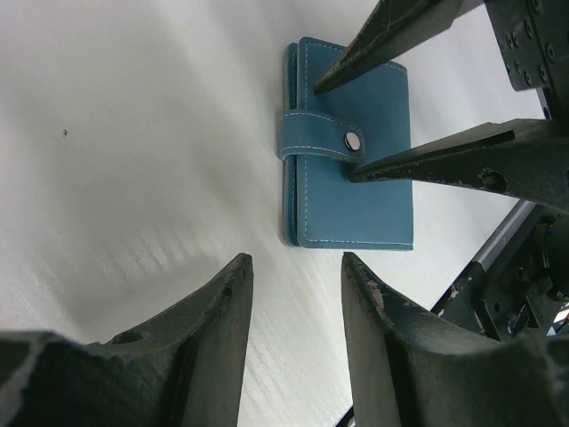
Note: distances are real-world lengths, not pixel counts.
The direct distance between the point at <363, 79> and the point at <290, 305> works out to 12.2 centimetres.
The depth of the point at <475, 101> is 28.1 centimetres.
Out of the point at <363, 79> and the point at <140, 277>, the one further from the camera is the point at <363, 79>.
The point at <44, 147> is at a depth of 14.0 centimetres.
